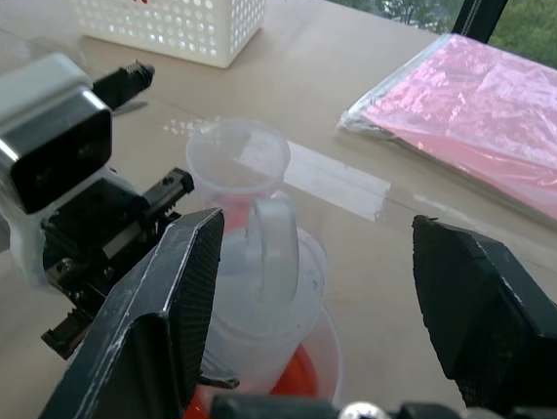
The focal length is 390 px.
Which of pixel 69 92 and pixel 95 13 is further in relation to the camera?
pixel 95 13

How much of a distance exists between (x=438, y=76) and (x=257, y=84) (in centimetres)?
21.7

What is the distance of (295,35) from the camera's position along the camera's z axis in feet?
1.778

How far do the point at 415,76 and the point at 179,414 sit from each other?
0.469 m

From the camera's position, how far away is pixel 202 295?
79mm

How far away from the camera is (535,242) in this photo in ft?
1.062

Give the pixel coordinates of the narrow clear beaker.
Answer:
(239, 161)

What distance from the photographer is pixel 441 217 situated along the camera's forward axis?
339mm

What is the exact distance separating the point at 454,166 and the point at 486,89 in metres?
0.132

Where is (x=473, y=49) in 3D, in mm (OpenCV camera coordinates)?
(257, -211, 500)

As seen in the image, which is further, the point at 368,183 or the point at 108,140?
the point at 368,183

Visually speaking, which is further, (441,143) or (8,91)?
(441,143)

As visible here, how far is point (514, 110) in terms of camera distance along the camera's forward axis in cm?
40.7

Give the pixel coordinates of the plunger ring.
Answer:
(272, 238)

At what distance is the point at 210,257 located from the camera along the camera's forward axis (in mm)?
86

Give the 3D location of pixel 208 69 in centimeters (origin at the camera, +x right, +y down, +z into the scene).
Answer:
(-8.7, -17.3, 47.3)

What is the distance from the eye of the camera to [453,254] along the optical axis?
0.081 m

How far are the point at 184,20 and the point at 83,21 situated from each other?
144 millimetres

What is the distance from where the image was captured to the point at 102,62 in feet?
1.560
